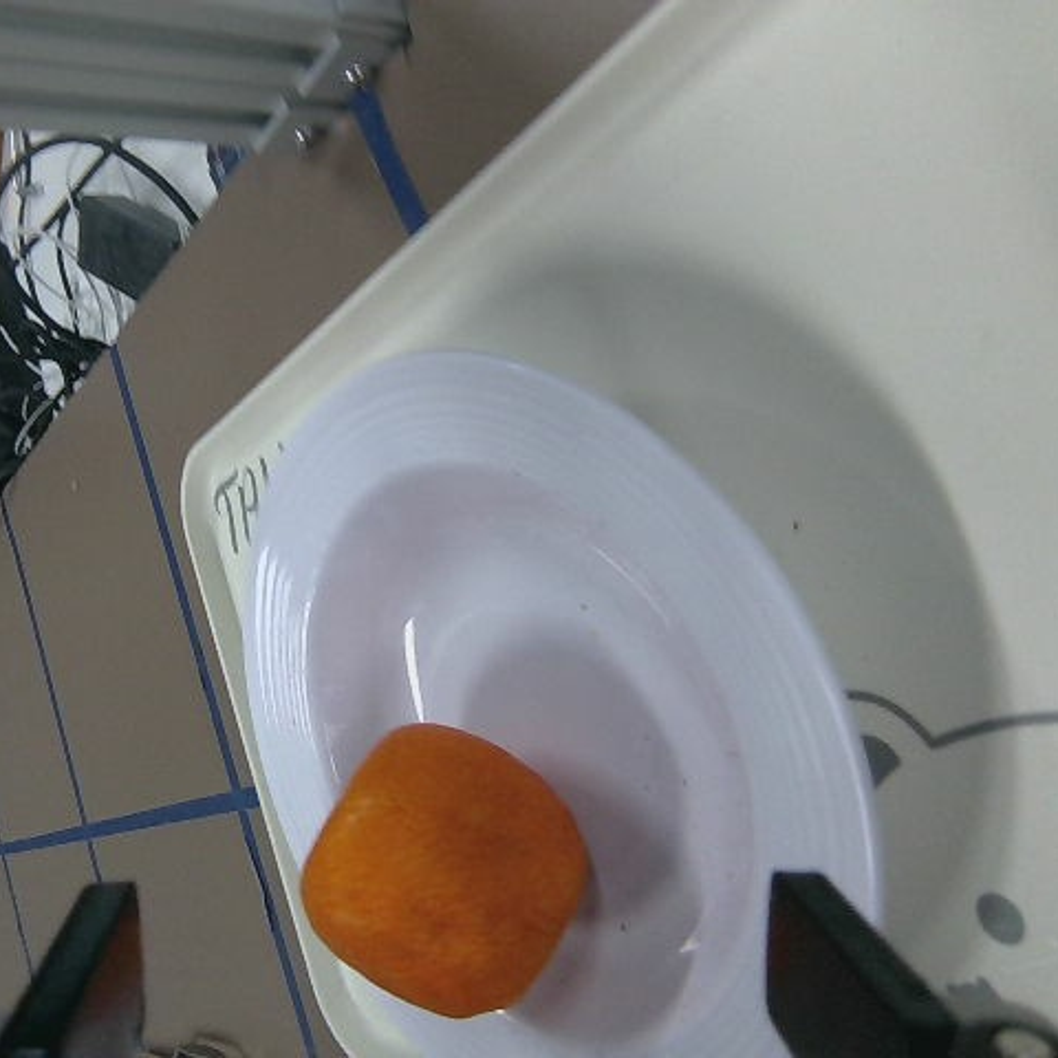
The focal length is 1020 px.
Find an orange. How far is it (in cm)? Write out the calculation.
Position in the image: (446, 871)
Edge pixels: (381, 987), (514, 758)
Size in pixels = √((514 − 381)² + (987 − 758)²) = 265 px
Real size ≈ 7.1 cm
Distance = focal length × real size ÷ size in pixels = 1020 × 7.1 ÷ 265 = 27.3 cm
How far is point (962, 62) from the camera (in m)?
0.19
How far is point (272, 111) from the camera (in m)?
0.33
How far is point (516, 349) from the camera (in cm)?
29.1
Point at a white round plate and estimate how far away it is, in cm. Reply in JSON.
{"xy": [490, 556], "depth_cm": 31.2}
